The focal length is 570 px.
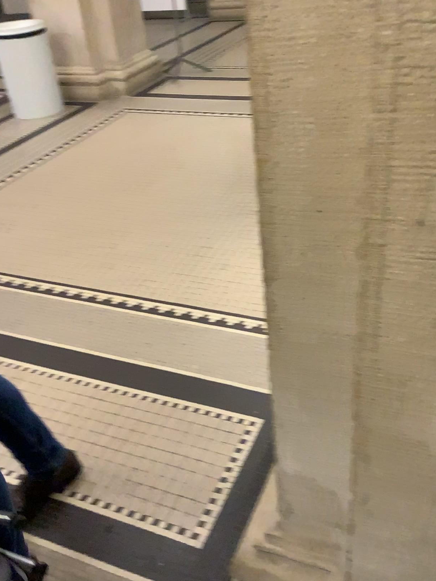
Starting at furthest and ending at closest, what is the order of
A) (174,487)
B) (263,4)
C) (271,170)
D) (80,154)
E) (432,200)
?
(80,154) → (174,487) → (271,170) → (263,4) → (432,200)

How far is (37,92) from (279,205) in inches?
185

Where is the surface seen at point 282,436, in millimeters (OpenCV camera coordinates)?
(121, 276, 1073)

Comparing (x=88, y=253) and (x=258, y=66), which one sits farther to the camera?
(x=88, y=253)

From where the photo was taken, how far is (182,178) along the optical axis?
363 centimetres

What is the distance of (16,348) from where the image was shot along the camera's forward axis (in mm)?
2304

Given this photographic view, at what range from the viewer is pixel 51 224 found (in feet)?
10.7

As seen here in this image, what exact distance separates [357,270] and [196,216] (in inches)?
94.2

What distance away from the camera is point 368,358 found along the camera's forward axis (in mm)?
691

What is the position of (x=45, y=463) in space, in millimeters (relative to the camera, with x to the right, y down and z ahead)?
(-478, 481, 1595)

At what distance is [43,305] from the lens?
2577 millimetres

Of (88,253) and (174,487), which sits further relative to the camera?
(88,253)

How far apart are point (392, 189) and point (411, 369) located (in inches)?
9.1

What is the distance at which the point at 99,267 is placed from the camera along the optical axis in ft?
9.20

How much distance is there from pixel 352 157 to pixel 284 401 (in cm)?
47

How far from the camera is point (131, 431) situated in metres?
1.87

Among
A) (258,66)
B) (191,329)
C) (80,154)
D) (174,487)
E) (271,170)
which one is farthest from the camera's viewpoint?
(80,154)

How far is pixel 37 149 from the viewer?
14.4ft

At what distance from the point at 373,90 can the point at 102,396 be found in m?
1.68

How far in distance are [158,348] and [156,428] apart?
427 millimetres

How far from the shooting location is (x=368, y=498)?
2.74ft

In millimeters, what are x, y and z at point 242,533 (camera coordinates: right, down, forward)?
(62, 628, 1468)
